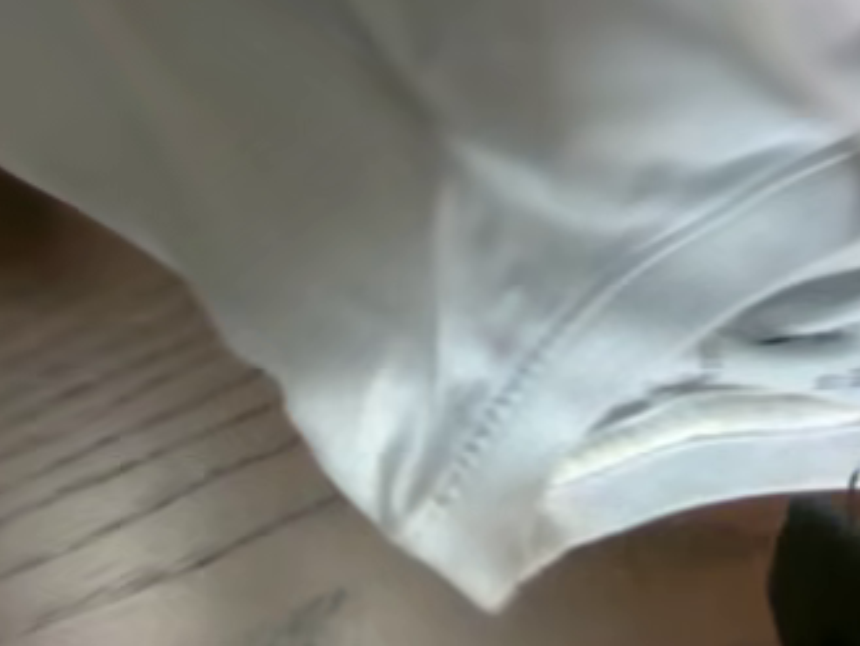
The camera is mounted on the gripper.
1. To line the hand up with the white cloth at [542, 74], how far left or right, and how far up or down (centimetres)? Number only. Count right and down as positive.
+2.9, -3.9
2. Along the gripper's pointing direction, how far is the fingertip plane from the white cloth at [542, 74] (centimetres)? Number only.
6.8
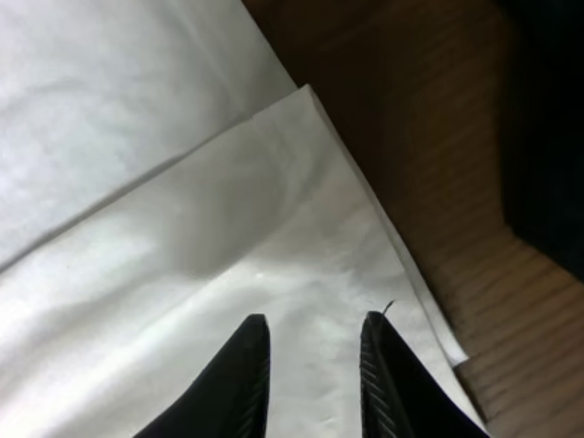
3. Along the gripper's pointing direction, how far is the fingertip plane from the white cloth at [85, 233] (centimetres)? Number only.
5.7
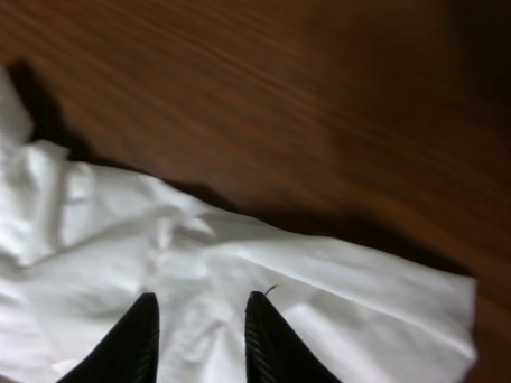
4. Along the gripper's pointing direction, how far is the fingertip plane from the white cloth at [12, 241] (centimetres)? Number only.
13.5
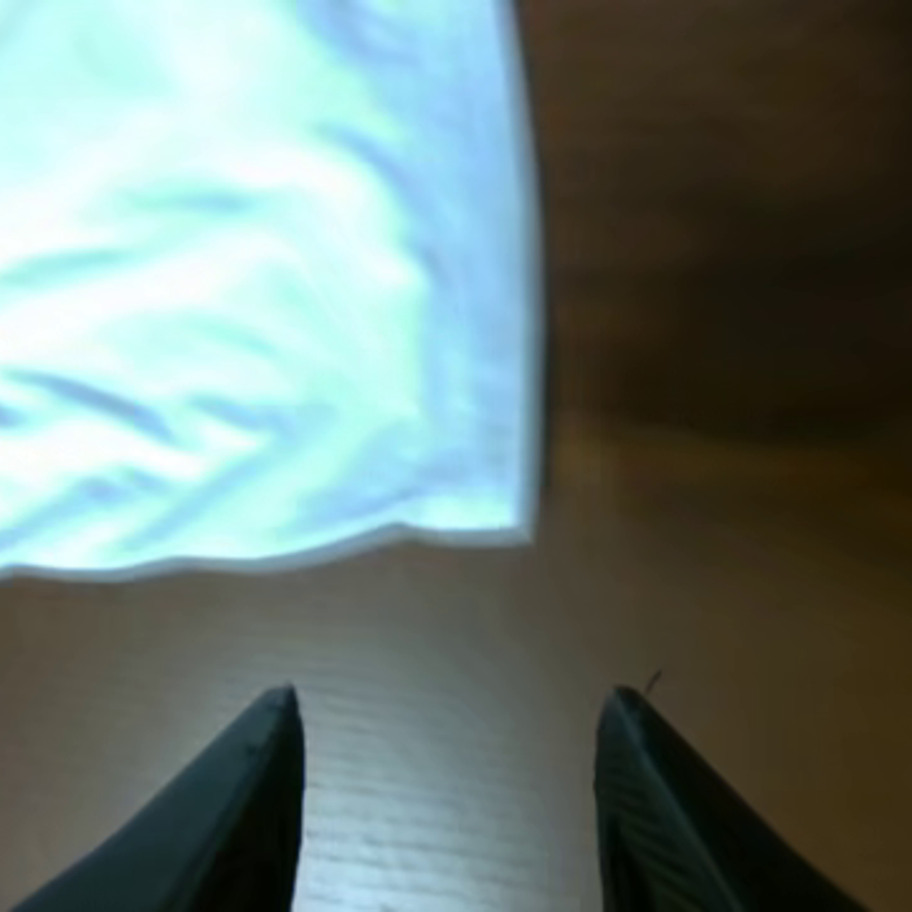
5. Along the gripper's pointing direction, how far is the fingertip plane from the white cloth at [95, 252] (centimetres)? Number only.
13.4
